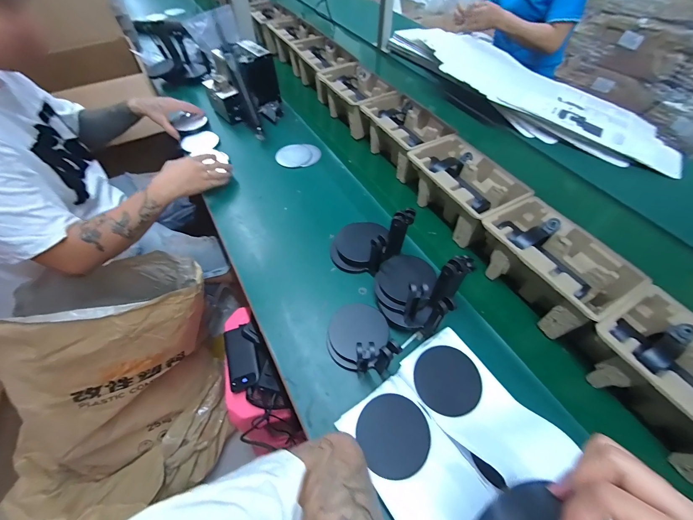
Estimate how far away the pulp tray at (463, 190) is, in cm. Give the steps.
Edges: (408, 157), (482, 231)
True size ≈ 22.7 cm
Apparent size = √((482 − 408)² + (231 − 157)²) = 105 px
Focal length ≈ 290 px
Depth = focal length × true size / apparent size = 290 × 22.7 / 105 = 62.7 cm
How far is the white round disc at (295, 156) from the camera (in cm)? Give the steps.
Edges: (274, 158), (311, 154)
True size ≈ 10.0 cm
Apparent size = √((311 − 274)² + (158 − 154)²) = 37 px
Depth = focal length × true size / apparent size = 290 × 10.0 / 37 = 78.4 cm
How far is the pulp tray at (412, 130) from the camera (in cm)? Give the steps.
Edges: (360, 106), (453, 132)
True size ≈ 25.0 cm
Apparent size = √((453 − 360)² + (132 − 106)²) = 97 px
Depth = focal length × true size / apparent size = 290 × 25.0 / 97 = 74.7 cm
